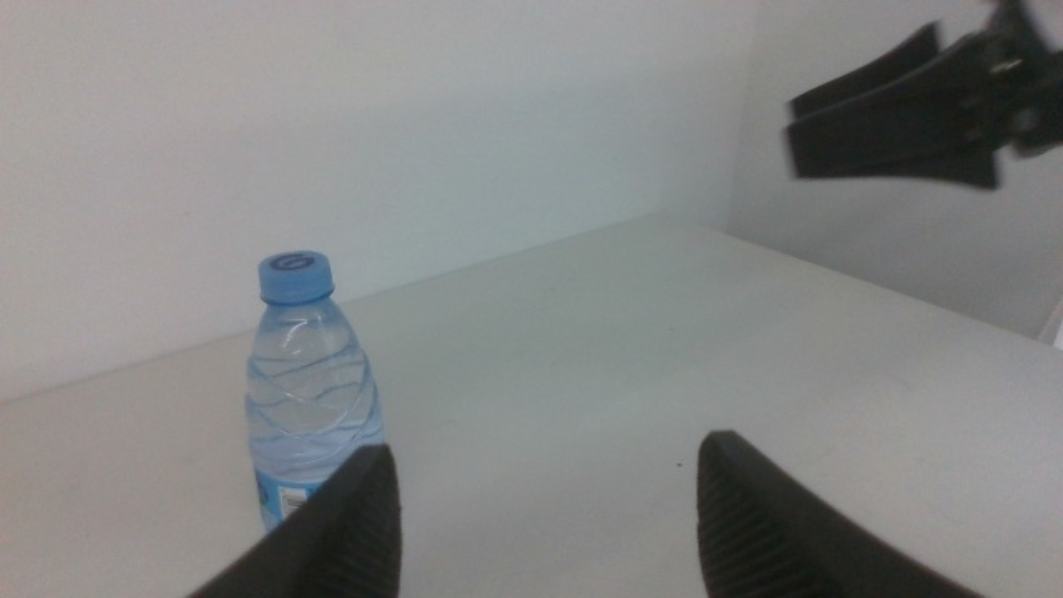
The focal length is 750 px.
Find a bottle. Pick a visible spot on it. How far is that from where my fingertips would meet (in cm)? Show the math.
Where the fingertips would meet: at (556, 494), depth ≈ 11.9 cm
Bottle: at (311, 404), depth ≈ 35.6 cm
Forward = object depth − fingertip depth = 35.6 − 11.9 = 23.7 cm
Right of the fingertips ≈ -10.8 cm
Down from the fingertips ≈ 1.9 cm
Total distance = √(forward² + right² + down²) = √(23.7² + (-10.8)² + 1.9²) = 26.1 cm
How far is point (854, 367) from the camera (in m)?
0.608
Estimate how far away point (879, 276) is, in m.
0.901
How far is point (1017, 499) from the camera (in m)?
0.461
